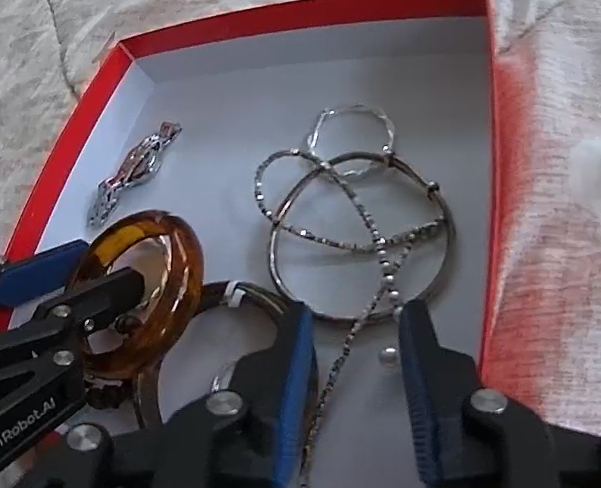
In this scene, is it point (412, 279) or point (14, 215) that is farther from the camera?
point (14, 215)

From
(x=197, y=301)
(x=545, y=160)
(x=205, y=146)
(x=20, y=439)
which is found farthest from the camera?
(x=205, y=146)

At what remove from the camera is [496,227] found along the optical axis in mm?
120

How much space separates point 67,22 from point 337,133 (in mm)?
336

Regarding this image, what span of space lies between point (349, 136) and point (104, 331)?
0.440 feet

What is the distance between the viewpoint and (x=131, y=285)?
18.4 centimetres

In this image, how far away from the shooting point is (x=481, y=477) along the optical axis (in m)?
0.066

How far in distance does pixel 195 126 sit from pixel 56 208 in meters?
0.086

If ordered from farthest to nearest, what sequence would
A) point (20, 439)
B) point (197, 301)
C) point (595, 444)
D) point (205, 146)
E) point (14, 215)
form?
point (14, 215), point (205, 146), point (197, 301), point (20, 439), point (595, 444)

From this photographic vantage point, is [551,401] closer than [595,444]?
No

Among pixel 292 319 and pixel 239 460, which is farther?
pixel 292 319

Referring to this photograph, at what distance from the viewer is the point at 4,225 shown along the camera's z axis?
24.7 cm

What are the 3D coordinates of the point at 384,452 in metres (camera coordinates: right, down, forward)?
(0.024, 0.066, 0.134)

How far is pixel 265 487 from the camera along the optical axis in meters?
0.069

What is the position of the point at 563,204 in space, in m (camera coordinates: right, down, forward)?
(0.087, -0.012, 0.137)

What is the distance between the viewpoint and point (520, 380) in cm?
12.0

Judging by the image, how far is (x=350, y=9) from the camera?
0.624 feet

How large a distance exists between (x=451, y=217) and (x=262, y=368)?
9.5cm

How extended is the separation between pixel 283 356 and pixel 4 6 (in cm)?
72.0

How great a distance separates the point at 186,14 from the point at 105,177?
132 millimetres

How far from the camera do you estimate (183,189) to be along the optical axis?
0.215m

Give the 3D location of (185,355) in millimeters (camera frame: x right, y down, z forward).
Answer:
(-45, 44, 173)

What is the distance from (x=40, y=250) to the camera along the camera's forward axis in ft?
0.685
